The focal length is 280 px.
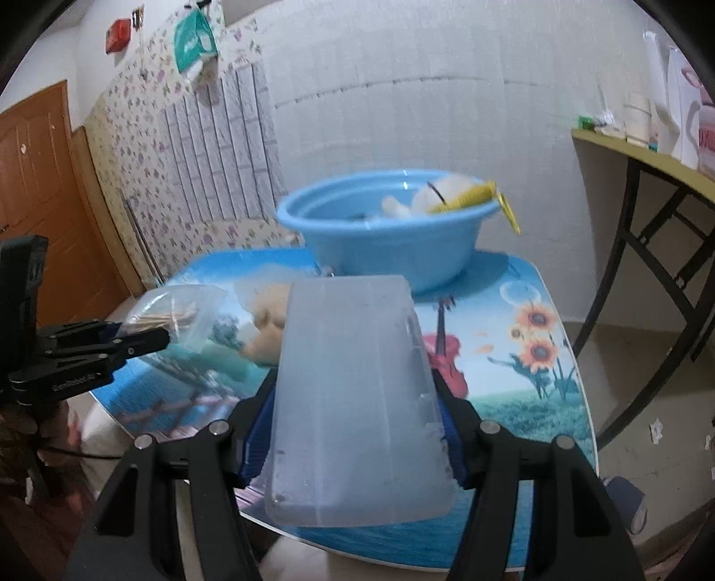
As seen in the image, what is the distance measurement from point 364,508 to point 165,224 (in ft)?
5.198

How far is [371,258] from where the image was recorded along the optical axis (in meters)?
0.238

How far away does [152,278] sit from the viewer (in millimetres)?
1550

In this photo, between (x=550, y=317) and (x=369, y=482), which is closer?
(x=369, y=482)

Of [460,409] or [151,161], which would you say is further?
[151,161]

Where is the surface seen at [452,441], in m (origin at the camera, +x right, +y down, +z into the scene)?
(0.031, 0.044, 0.074)

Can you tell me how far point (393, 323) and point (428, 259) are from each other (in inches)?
5.44

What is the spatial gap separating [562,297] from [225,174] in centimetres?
131.1

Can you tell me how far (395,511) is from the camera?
2.57 inches

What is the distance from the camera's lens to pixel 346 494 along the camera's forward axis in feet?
0.226

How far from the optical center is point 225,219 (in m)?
1.034

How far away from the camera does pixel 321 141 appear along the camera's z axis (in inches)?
28.41

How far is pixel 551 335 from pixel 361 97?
28.97 inches

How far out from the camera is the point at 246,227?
3.366ft

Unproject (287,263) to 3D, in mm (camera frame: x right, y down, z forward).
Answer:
(-97, -55, 385)

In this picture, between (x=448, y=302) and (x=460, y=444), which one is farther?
(x=448, y=302)

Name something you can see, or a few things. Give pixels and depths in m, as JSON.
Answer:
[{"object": "frosted plastic box lid", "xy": [352, 397], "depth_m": 0.094}]

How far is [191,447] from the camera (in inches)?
2.40
